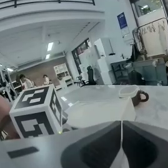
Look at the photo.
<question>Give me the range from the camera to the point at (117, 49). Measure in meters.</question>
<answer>2.993 meters</answer>
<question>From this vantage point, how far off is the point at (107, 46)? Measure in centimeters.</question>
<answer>316.9 centimeters</answer>
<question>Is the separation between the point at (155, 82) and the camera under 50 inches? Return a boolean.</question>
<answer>false</answer>
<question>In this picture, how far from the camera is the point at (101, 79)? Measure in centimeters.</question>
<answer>380.5 centimeters</answer>
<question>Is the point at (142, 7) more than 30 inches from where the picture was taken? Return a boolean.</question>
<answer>true</answer>
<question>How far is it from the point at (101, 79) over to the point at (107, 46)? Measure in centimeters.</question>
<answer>131.4 centimeters</answer>
